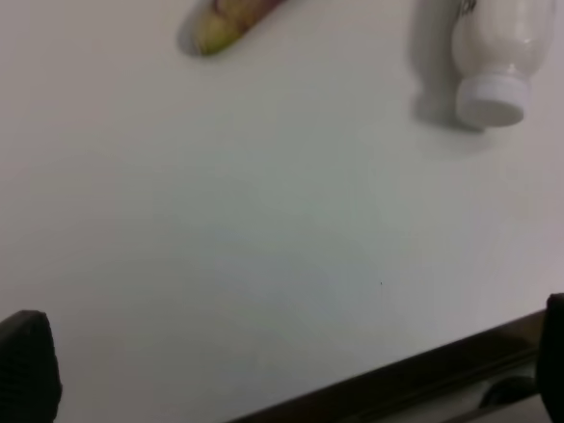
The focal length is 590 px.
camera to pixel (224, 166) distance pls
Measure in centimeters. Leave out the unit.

35.0

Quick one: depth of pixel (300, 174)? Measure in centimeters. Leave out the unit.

35.3

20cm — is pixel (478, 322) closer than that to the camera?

no

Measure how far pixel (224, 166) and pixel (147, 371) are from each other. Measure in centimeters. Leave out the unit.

12.4

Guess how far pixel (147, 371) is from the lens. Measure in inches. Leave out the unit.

12.6

